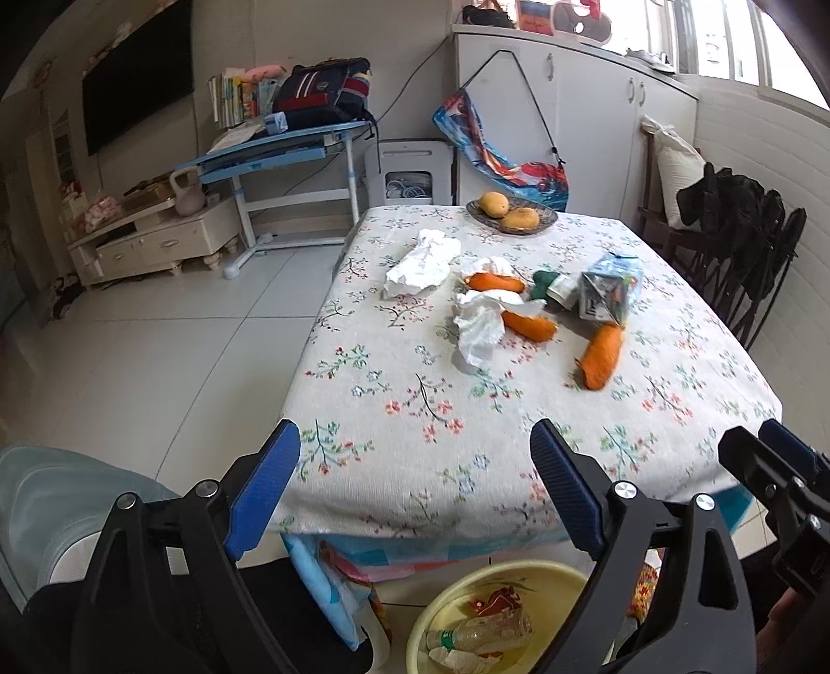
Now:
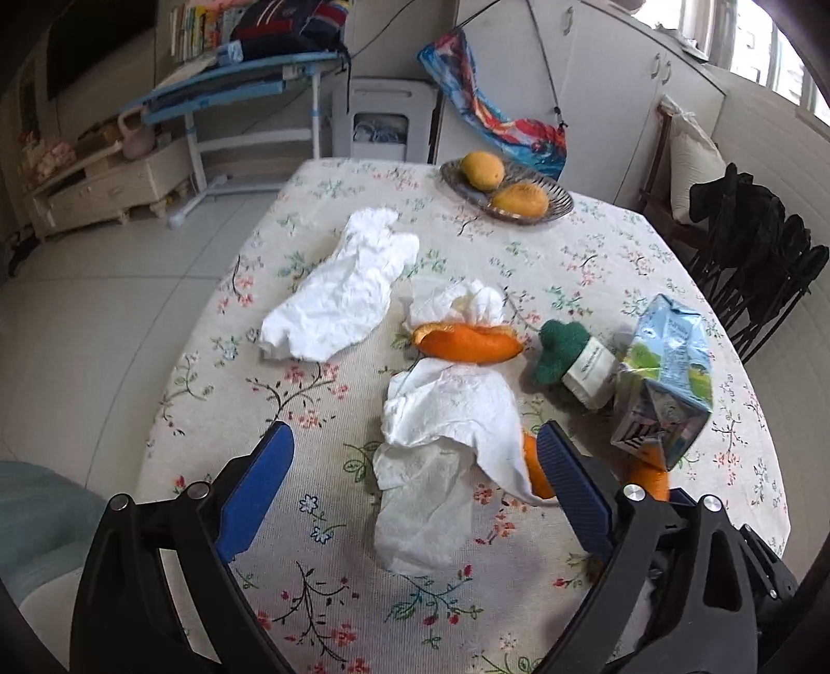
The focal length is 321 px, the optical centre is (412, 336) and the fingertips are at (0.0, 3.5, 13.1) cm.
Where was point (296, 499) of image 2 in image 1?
[412, 348]
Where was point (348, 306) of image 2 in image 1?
[428, 270]
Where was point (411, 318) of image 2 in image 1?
[462, 274]
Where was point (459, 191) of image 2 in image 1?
[480, 219]
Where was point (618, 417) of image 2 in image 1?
[581, 304]
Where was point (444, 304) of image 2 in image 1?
[478, 265]
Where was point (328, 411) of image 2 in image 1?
[424, 315]
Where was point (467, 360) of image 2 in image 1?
[493, 288]
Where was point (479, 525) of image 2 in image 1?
[512, 354]
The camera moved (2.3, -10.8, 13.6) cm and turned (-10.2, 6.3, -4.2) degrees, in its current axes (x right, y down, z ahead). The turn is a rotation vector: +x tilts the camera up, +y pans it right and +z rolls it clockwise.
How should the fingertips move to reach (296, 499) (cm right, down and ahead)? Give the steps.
Match in image 1: (412, 348)
Lens distortion: too large to triangulate
Depth ~ 11.9 cm
Right of the camera ~ -5.0 cm
Down from the camera ~ 7.1 cm
From the fingertips = (right, down, depth) - fingertips = (-5.0, 7.1, 11.9) - (0.0, 3.5, 13.1) = (-5.0, 3.6, -1.2) cm
Between the fingers? no
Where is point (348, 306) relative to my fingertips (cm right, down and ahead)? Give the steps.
Match in image 1: (428, 270)
Lens distortion: small
With the camera's turn undone = (428, 270) rotated by (10.2, -6.3, 4.2) degrees = (400, 208)
Disparity in y = 208 - 306 = -98 px
Pixels from centre = 208 - 336 = -128 px
Depth = (focal length * move down - pixels from centre * move ahead) / disparity = (321 * (-10.8) - (-128) * 13.6) / (-98) = (-3466.8 - (-1740.8)) / (-98) = -1726 / (-98) = 17.6 cm
Right of the camera = (x - centre x) * depth / focal length = (348 - 412) * 17.6 / 321 = -3.5 cm
Down from the camera = (y - centre y) * depth / focal length = (306 - 336) * 17.6 / 321 = -1.6 cm
From the fingertips = (right, down, depth) - fingertips = (-3.5, -1.6, 17.6) - (0.0, 3.5, 13.1) = (-3.5, -5.1, 4.5) cm
Between the fingers? no
